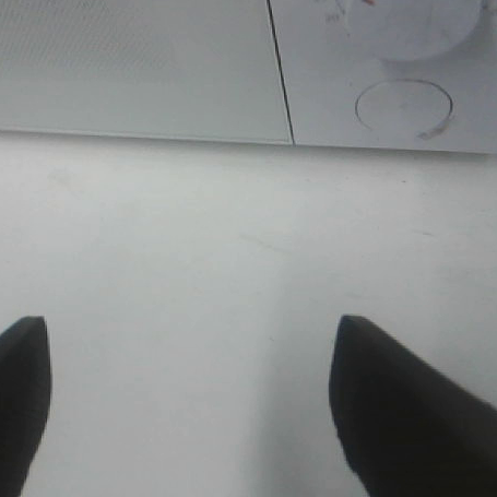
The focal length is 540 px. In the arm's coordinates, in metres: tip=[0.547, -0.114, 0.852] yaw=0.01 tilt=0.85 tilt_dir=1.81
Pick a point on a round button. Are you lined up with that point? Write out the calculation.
Round button: at (404, 106)
Where the gripper would land if lowered straight down: (252, 412)
Error right in the picture: about 0.072 m
Error up in the picture: about 0.109 m
Picture right, in the arm's axes = (cos(yaw), sin(yaw)) = (cos(0.01), sin(0.01)) = (1.000, 0.010)
Picture up, in the arm's axes = (-sin(yaw), cos(yaw)) = (-0.010, 1.000)
Move = error right * picture right + error up * picture up = 0.072 * (1.000, 0.010) + 0.109 * (-0.010, 1.000) = (0.071, 0.110) m
Goal = tip + move = (0.547, -0.114) + (0.071, 0.110) = (0.618, -0.004) m
Length of the move = sqrt(0.071^2 + 0.110^2) = 0.131 m
Lined up (within 0.02 m)? 0.131 >= 0.02, so no
